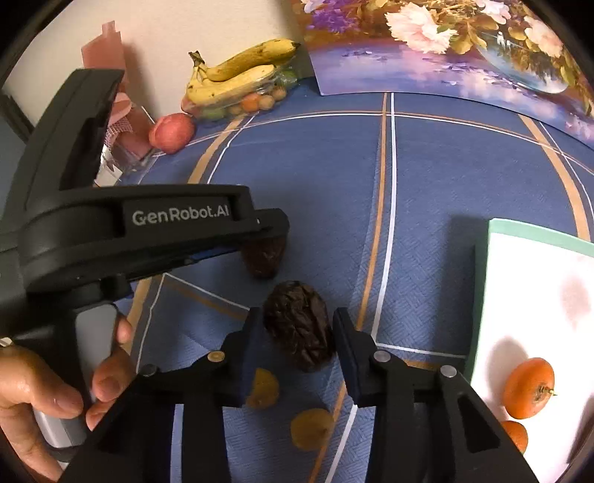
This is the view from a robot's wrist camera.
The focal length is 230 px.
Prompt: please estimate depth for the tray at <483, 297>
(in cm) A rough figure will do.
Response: about 8 cm

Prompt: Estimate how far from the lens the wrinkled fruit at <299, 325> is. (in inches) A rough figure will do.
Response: about 4 in

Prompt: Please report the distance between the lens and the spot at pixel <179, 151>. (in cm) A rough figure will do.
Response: about 34 cm

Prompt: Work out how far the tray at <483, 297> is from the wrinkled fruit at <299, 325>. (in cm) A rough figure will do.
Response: about 10 cm

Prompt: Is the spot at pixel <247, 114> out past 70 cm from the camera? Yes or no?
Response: no

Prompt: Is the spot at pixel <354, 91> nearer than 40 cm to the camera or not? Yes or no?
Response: yes

